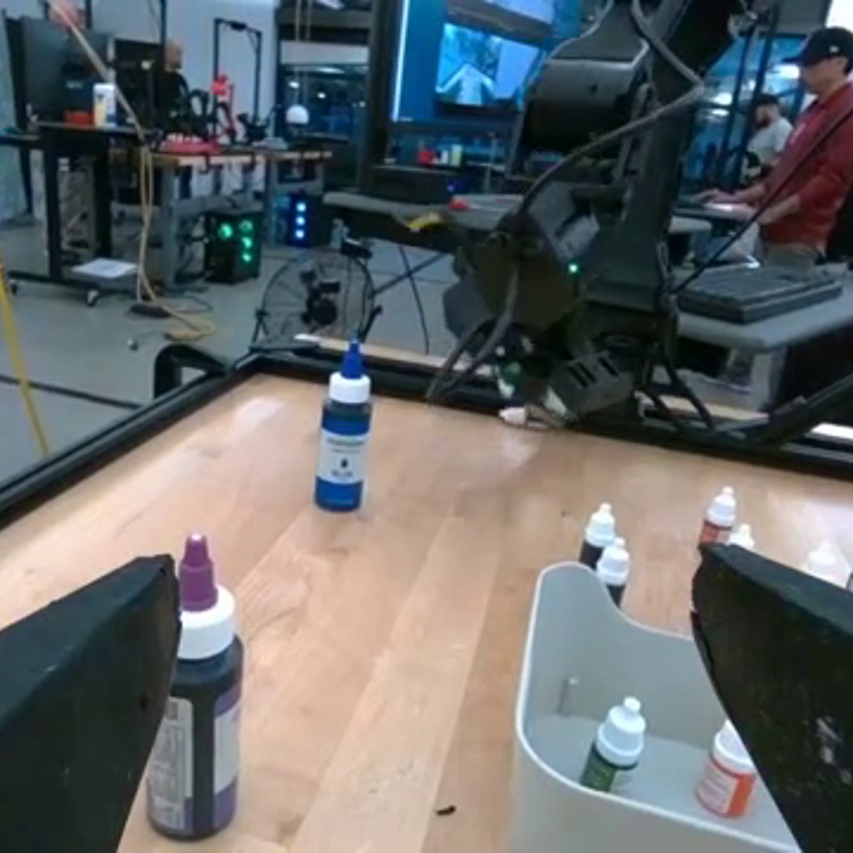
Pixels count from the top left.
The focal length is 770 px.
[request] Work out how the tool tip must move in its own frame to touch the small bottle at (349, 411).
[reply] left: 0.7 inches, down: 3.9 inches, forward: 14.7 inches
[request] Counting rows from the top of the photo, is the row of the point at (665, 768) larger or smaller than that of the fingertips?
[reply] larger
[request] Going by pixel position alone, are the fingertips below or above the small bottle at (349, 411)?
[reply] below
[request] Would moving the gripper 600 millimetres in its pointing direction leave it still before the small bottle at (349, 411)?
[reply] nope
